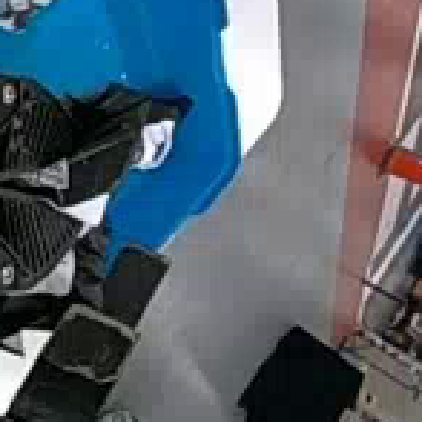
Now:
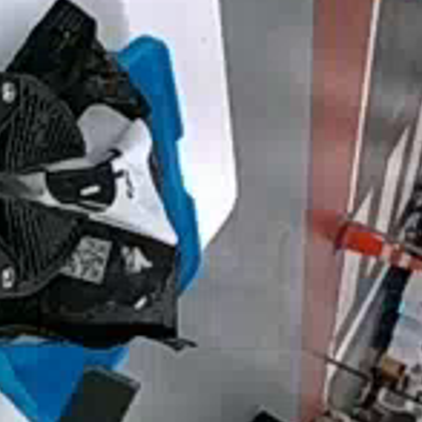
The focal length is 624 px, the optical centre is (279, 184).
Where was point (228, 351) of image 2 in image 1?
[266, 266]
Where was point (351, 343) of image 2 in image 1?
[389, 267]
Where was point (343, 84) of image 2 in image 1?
[399, 2]
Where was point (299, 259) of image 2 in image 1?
[343, 179]
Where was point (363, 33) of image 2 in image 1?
out of view
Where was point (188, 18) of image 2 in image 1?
out of view
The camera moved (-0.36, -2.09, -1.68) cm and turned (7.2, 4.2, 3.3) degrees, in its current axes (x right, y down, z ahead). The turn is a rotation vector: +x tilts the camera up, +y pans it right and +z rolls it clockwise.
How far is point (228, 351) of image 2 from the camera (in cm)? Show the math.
Match in image 1: (266, 266)
Lens distortion: small
With the camera's turn undone = (266, 266) rotated by (-7.2, -4.2, -3.3) degrees = (226, 350)
Parallax in x = 226 - 228 = -2 px, too small to triangulate
Depth ≈ 365.5 cm
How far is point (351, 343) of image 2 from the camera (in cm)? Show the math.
Match in image 1: (389, 267)
Lens distortion: small
With the camera's turn undone = (389, 267) rotated by (-7.2, -4.2, -3.3) degrees = (351, 342)
Parallax in y = 342 - 343 = -1 px, too small to triangulate
Depth ≈ 705.4 cm
